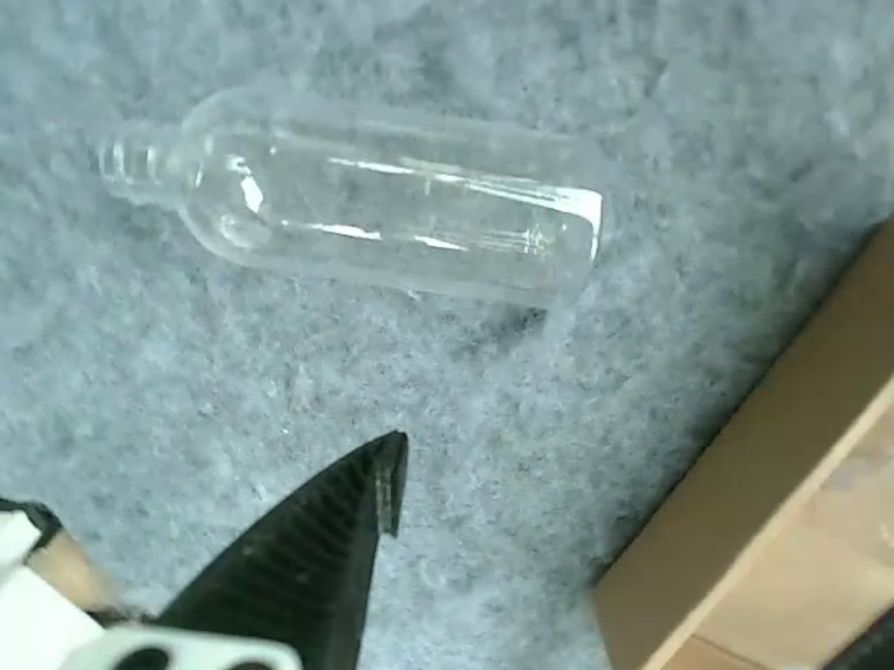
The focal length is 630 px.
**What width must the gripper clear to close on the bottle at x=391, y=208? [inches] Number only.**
1.8

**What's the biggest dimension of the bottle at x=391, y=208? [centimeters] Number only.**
13.7

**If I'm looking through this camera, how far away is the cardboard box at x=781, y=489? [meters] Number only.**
0.168

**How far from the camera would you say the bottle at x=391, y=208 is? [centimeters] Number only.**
17.4

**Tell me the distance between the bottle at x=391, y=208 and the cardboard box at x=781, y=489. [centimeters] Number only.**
12.9

